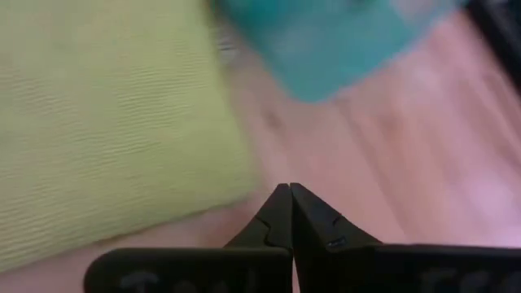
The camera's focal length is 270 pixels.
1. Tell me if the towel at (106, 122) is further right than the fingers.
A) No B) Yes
A
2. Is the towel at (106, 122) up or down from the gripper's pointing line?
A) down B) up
B
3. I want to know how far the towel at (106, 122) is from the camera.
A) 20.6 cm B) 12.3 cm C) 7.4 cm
B
